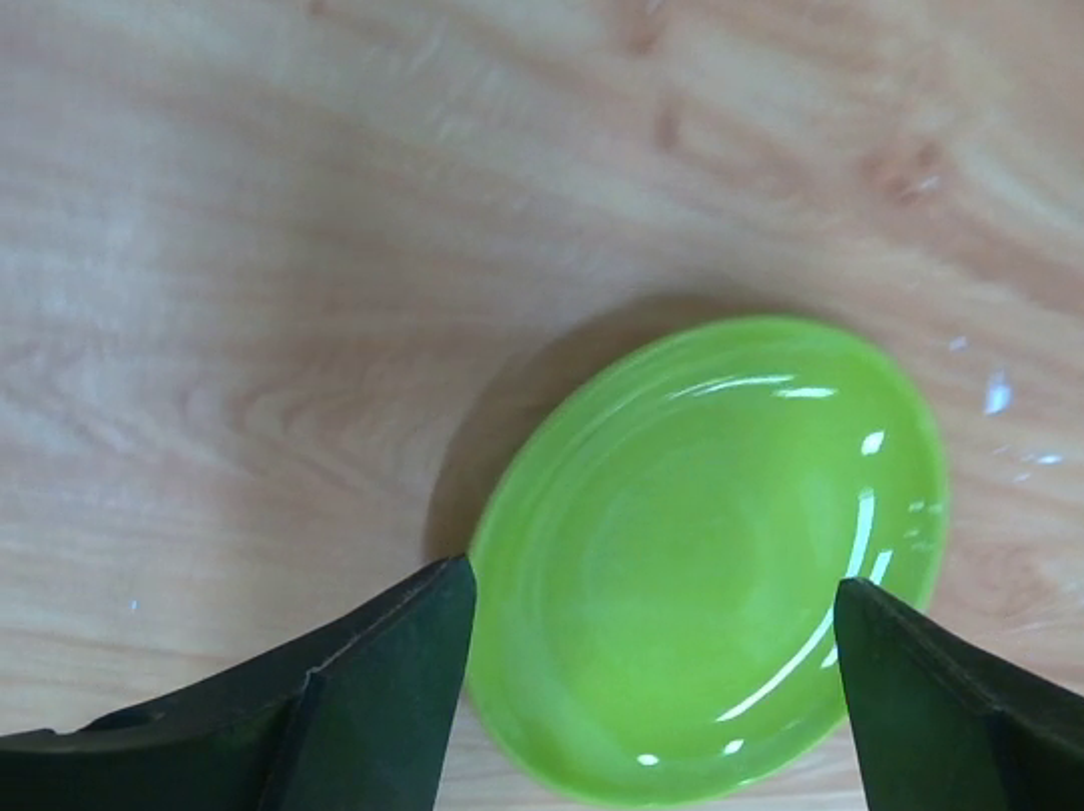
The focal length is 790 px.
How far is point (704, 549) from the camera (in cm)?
22.5
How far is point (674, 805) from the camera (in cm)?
24.3
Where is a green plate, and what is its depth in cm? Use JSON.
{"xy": [712, 551], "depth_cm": 22.6}
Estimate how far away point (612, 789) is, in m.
0.23
